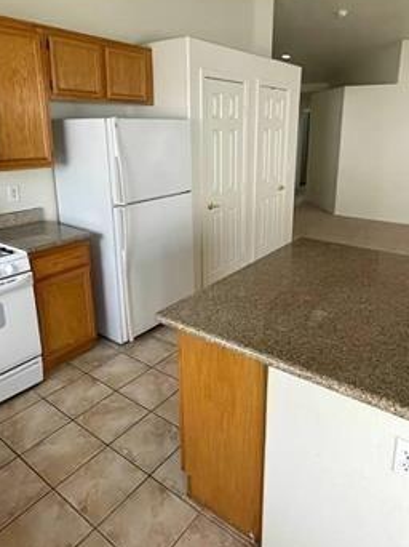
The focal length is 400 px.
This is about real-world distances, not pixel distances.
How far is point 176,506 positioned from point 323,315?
109cm

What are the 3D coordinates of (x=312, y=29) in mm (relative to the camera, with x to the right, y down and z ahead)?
(1532, -3466, 5225)

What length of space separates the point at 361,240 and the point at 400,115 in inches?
87.0

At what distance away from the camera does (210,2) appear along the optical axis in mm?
3580

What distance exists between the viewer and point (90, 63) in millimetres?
2643

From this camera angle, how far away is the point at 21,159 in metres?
2.46

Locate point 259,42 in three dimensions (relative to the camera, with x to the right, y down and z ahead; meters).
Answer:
(0.60, -2.52, 4.04)

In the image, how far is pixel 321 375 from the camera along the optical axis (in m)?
1.13

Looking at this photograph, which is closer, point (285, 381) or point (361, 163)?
point (285, 381)

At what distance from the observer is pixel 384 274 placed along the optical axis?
186cm

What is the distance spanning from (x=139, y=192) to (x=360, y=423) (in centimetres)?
208

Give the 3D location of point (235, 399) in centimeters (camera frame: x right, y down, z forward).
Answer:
(12, 44, 149)

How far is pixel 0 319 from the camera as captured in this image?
2.36m

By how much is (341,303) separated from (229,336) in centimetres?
52

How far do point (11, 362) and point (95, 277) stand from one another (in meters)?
0.80

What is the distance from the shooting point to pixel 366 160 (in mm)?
6564

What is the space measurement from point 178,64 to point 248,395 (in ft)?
8.42

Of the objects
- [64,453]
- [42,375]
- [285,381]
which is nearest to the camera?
[285,381]

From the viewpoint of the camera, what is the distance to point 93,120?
100 inches

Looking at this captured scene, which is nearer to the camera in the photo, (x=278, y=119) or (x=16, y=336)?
(x=16, y=336)

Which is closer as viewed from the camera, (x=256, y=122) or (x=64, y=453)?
(x=64, y=453)

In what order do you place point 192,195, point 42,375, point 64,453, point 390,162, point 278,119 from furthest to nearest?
1. point 390,162
2. point 278,119
3. point 192,195
4. point 42,375
5. point 64,453

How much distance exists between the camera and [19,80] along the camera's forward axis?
2.32m
